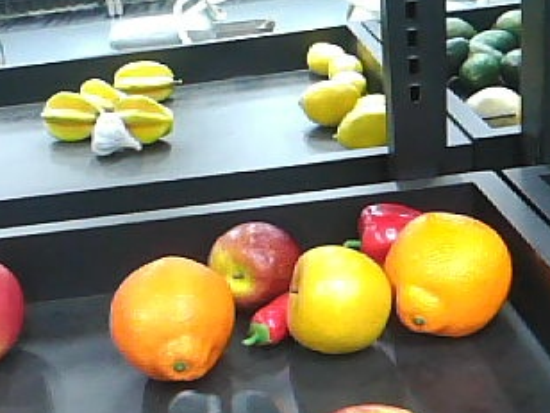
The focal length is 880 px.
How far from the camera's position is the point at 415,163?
2.731 feet

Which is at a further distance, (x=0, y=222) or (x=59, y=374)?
(x=0, y=222)

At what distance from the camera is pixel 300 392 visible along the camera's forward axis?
0.63m

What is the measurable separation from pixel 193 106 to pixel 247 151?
280 millimetres

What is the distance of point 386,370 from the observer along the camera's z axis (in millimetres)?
650

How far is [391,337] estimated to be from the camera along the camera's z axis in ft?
2.28

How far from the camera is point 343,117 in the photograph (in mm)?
1211

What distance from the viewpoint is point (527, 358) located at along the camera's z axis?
646 mm

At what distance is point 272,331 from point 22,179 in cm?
59.9

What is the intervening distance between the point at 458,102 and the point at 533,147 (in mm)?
179

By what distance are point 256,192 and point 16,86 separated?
0.81 meters

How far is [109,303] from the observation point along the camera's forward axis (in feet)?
2.64

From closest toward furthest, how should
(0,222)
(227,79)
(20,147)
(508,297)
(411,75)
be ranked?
(508,297), (411,75), (0,222), (20,147), (227,79)

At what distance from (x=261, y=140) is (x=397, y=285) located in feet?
1.89

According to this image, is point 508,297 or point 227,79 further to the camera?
point 227,79

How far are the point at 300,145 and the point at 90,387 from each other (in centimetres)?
58.2

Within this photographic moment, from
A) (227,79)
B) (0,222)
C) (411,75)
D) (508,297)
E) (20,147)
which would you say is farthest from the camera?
(227,79)

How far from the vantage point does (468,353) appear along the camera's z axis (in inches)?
26.07

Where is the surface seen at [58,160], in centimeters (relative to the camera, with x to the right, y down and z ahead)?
(-30.6, -6.5, 123.4)

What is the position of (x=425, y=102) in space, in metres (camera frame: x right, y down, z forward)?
(0.137, -0.093, 0.809)

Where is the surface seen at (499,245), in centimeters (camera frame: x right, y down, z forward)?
(16.7, 3.0, 66.5)

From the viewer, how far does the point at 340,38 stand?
1.54 meters

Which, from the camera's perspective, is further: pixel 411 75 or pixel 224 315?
pixel 411 75
